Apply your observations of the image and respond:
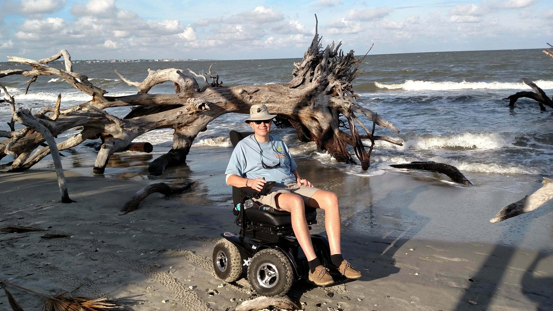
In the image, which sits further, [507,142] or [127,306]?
[507,142]

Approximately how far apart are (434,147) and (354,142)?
3.23m

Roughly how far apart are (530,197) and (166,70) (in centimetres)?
805

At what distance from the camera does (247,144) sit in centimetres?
388

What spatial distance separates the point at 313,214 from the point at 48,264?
243cm

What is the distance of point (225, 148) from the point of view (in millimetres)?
12086

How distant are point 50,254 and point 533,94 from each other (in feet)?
56.2

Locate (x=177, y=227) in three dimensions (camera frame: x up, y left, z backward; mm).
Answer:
(-874, 1199, -5102)

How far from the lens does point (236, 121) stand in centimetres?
1689

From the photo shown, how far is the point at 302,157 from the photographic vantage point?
10.6 m

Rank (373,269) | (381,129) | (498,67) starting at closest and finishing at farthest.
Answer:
(373,269)
(381,129)
(498,67)

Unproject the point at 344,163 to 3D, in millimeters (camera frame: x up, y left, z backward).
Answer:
(-185, -1608, -9906)

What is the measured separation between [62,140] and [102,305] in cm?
1157

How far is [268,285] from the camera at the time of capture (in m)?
3.36

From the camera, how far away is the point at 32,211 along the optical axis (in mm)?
5548

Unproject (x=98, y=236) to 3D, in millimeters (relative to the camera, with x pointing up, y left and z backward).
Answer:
(-896, 1961, -4629)

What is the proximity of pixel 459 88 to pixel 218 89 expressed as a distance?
24173mm

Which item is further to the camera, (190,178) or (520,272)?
(190,178)

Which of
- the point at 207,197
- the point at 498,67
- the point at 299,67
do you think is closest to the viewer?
the point at 207,197

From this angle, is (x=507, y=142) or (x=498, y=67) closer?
(x=507, y=142)

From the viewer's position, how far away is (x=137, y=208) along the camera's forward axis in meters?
5.90

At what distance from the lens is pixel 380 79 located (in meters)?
36.2

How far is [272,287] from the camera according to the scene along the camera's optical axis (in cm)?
329
